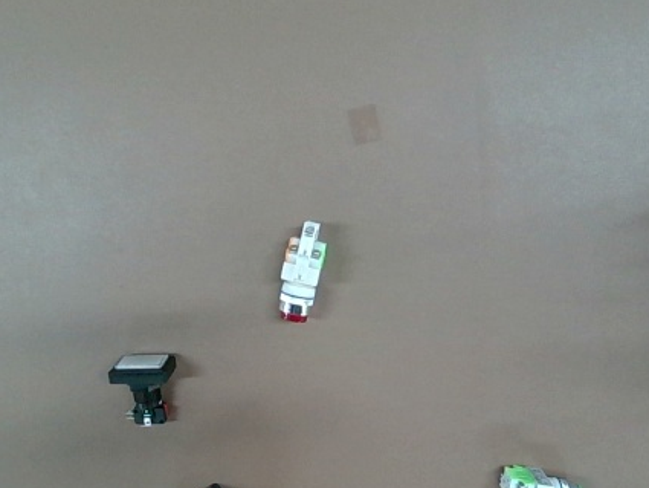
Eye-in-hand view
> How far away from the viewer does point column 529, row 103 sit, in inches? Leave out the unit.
19.5
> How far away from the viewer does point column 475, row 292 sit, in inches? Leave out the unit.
19.9
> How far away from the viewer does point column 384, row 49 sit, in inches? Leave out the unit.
19.6
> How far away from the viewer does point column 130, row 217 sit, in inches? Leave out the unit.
20.4
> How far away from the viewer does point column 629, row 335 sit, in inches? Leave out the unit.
19.7
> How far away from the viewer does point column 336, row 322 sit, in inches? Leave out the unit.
20.2
